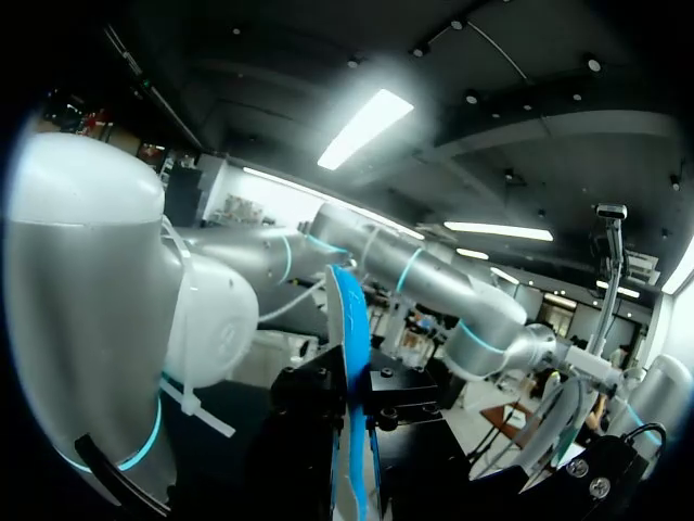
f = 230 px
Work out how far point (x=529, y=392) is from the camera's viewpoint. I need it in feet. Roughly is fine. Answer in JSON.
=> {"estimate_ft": 9}
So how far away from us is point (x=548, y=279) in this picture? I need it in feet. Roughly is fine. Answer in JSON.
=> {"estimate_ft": 13}
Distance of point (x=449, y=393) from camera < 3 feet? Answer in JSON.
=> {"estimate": false}
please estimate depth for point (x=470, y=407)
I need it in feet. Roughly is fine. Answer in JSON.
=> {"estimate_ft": 7}
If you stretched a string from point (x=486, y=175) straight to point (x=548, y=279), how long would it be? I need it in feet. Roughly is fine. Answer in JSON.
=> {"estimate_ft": 11}
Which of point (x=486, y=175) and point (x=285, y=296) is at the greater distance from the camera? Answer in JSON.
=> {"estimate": "point (x=486, y=175)"}
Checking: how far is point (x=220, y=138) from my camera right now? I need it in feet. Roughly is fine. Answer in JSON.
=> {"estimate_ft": 13}
